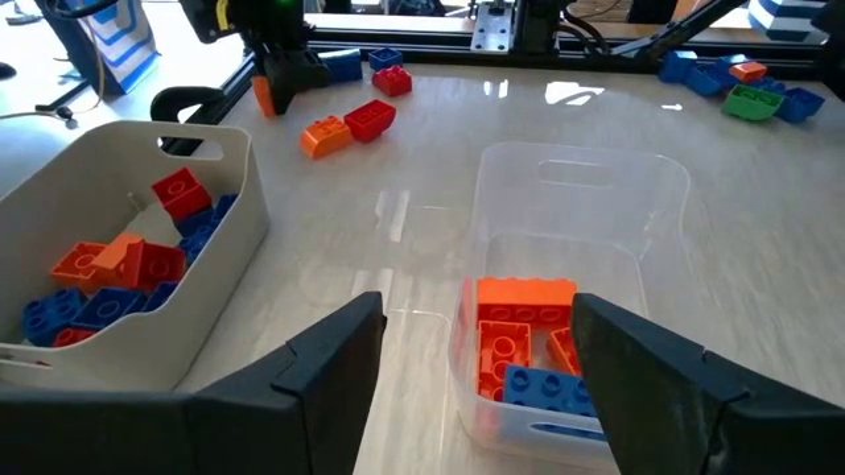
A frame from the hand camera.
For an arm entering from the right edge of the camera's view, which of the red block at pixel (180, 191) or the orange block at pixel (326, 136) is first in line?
The orange block.
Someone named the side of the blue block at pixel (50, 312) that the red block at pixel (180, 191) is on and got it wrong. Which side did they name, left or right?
Left.
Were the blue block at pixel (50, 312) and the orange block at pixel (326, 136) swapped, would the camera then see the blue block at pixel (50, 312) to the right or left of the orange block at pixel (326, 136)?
Right.
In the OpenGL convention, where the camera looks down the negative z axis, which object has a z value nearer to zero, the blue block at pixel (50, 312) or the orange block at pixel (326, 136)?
The blue block.
